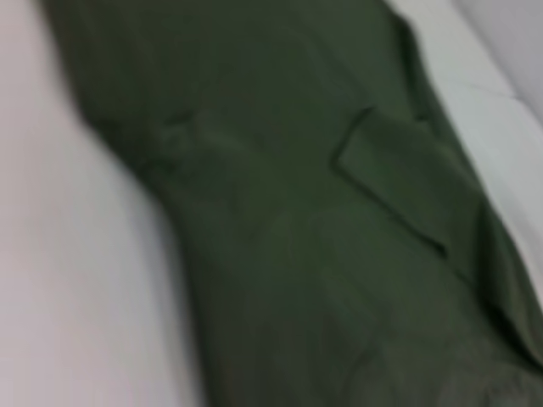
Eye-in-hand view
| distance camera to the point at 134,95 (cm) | 31.0 |
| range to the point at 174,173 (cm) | 29.6 |
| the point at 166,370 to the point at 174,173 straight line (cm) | 11.1 |
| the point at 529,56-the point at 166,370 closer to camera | point at 166,370 |
